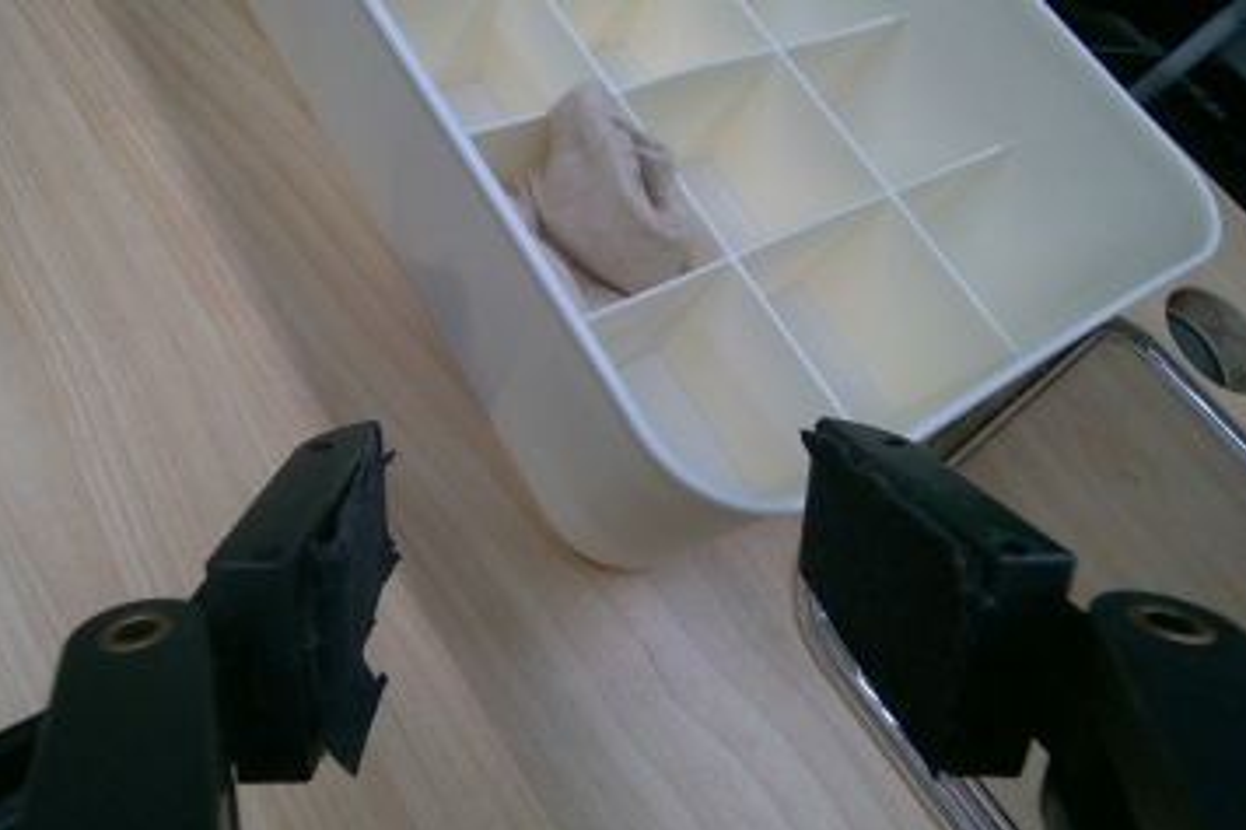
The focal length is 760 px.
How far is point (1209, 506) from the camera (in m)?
0.267
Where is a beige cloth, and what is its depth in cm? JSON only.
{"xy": [600, 201], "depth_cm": 19.9}
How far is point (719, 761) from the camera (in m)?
0.192
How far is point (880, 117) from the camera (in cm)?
27.2
